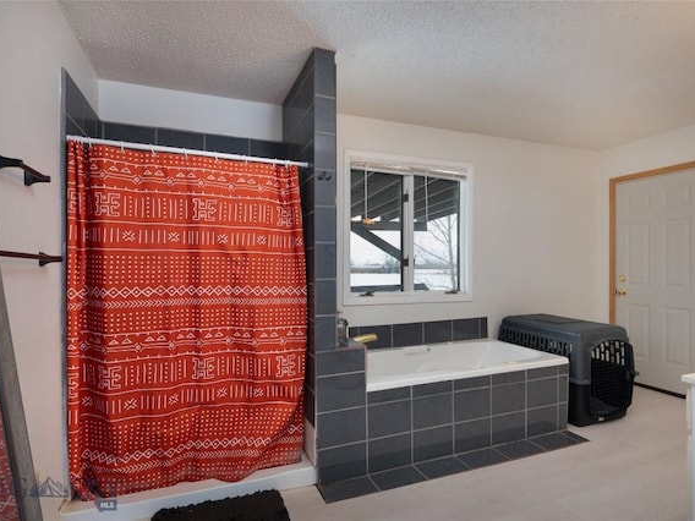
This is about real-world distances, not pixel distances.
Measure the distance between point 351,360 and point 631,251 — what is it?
9.98 feet

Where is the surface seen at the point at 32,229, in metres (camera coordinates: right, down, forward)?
(-1.17, -0.12, 1.50)

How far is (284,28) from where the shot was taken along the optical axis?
1.90 m

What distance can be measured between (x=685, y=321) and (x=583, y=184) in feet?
4.88

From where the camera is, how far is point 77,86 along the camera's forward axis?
6.50ft

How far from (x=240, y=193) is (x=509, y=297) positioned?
2541 mm

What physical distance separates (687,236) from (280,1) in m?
3.53

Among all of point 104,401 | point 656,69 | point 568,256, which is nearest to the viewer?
point 104,401

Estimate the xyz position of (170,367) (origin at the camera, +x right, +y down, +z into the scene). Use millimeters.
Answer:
(-857, 521, 1937)

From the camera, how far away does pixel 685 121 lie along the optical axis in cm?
300

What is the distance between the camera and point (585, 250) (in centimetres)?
374

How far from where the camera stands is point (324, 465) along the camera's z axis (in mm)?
2045

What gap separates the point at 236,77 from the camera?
237cm

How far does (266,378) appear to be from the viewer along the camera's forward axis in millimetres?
2080

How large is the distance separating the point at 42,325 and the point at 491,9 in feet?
7.49

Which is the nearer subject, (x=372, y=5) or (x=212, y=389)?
(x=372, y=5)

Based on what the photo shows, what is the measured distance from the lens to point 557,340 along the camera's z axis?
2.81 m

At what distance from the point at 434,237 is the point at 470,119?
0.98m

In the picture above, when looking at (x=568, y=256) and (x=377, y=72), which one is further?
(x=568, y=256)

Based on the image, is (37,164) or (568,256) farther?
(568,256)

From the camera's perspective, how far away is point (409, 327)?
3.07 metres

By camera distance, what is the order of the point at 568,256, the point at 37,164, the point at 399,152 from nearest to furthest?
the point at 37,164 → the point at 399,152 → the point at 568,256

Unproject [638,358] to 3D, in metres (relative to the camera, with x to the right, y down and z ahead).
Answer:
(2.70, 0.91, 3.49)
